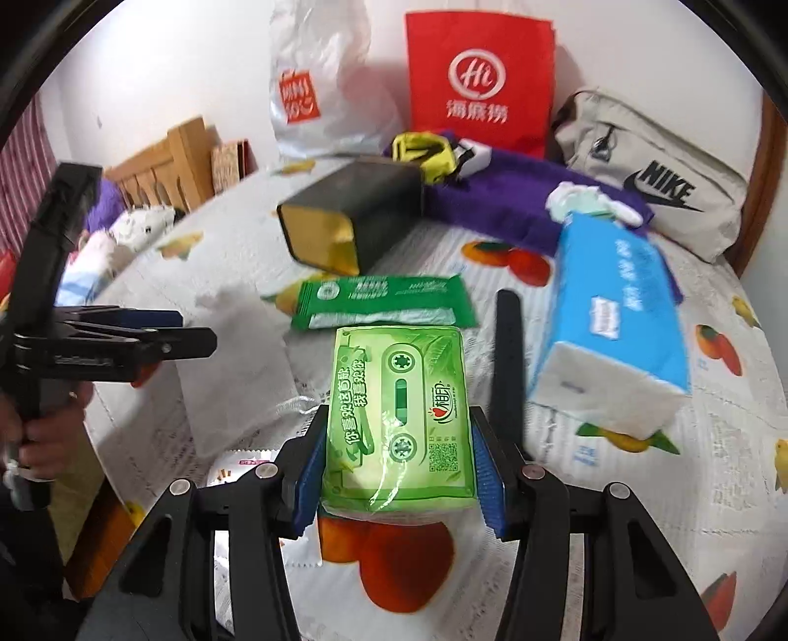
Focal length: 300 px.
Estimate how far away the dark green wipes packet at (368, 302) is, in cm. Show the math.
Actual size ≈ 12.5 cm
Opposite edges: (298, 303), (469, 301)
Size in pixels = √((469 − 298)² + (303 − 301)²) = 171 px
Distance from the camera = focal length × actual size / size in pixels = 300 × 12.5 / 171 = 21.9 cm
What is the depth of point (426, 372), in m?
0.11
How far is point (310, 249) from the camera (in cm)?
23.8
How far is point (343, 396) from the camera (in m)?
0.11
